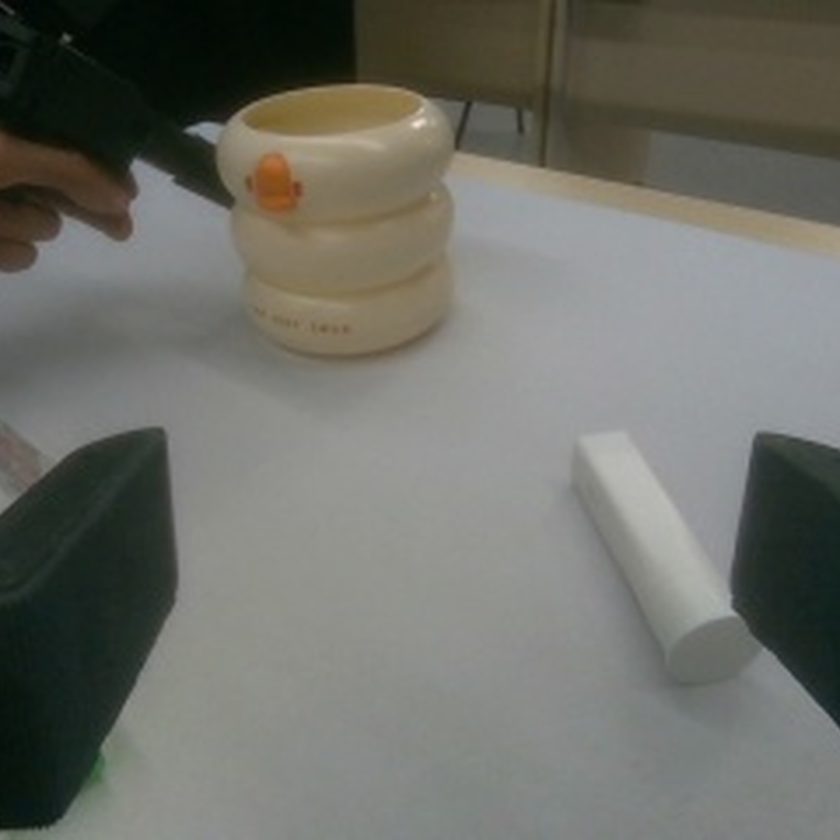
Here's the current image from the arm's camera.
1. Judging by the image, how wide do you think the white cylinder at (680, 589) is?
2.3 cm
